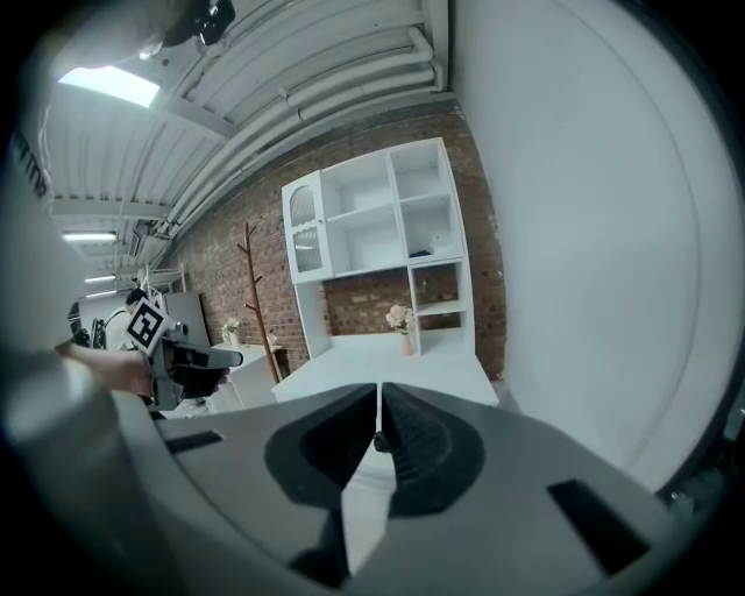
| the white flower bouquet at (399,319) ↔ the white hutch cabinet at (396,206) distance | 57 centimeters |
